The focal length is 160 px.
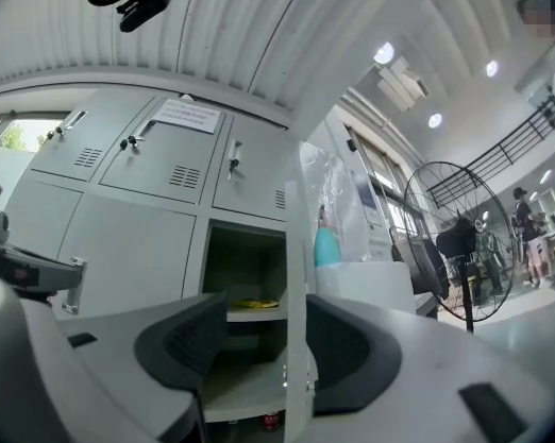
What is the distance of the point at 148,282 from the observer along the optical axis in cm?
24.2

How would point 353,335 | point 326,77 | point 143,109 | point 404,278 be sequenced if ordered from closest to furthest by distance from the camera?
point 353,335, point 143,109, point 404,278, point 326,77

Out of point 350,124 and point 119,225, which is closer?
point 119,225

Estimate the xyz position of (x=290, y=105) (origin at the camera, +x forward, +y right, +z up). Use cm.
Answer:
(146.8, 15.7, 122.6)

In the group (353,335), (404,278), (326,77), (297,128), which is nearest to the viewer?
(353,335)

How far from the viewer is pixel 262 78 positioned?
3.908ft

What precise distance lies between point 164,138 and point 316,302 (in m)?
0.535

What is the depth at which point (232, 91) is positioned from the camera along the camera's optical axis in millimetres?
1208

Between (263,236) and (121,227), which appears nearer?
(121,227)

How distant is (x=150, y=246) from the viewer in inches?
10.52

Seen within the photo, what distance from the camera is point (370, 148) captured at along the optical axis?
3.754 m

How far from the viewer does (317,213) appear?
1.825ft

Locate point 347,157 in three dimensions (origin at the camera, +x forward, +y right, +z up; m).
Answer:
(1.886, 0.898, 0.806)

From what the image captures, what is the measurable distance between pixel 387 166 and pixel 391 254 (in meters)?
3.693

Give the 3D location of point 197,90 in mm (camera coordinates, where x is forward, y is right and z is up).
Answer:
(1067, -697, 1164)

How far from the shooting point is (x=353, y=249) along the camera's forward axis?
0.671 metres

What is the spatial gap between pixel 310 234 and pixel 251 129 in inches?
17.52

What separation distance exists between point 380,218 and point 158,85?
8.492 feet

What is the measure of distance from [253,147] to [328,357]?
1.848 ft

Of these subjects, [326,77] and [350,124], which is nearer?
[326,77]

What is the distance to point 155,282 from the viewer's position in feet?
0.818

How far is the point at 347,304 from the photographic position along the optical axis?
0.249ft

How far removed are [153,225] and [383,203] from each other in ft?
10.338
